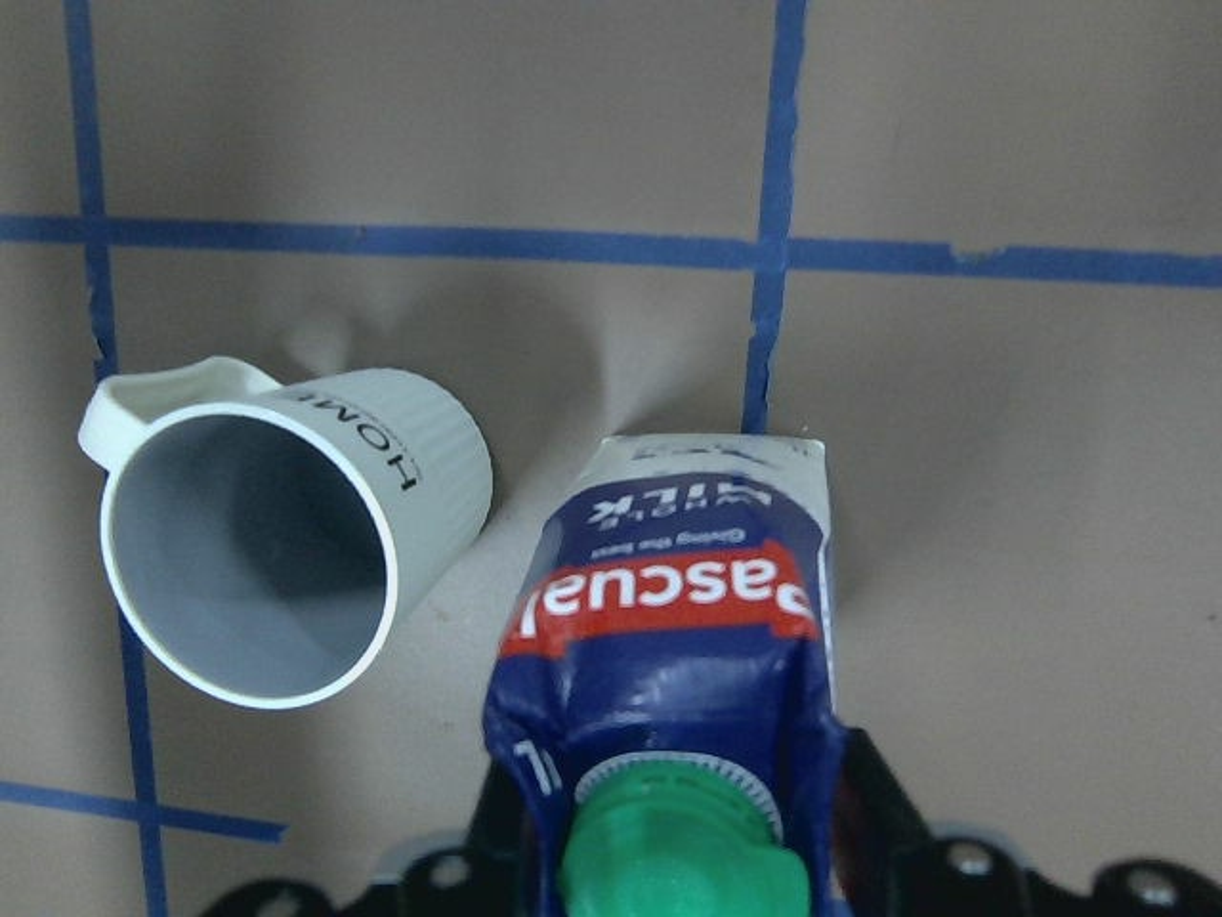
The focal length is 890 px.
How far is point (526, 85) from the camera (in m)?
0.283
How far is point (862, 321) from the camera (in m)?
0.284
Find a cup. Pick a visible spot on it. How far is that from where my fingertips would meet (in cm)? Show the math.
Where the fingertips would meet: pixel (680, 778), depth: about 16.0 cm
Cup: pixel (281, 516), depth: about 30.4 cm
Ahead = object depth - fingertip depth = 30.4 - 16.0 = 14.4 cm
Right of the fingertips: about -12.6 cm
Down from the fingertips: about -3.8 cm
Total distance = sqrt(ahead^2 + right^2 + down^2) = sqrt(14.4^2 + (-12.6)^2 + (-3.8)^2) = 19.5 cm
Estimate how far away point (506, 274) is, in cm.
29.8
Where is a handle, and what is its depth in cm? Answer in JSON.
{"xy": [125, 402], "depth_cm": 24.4}
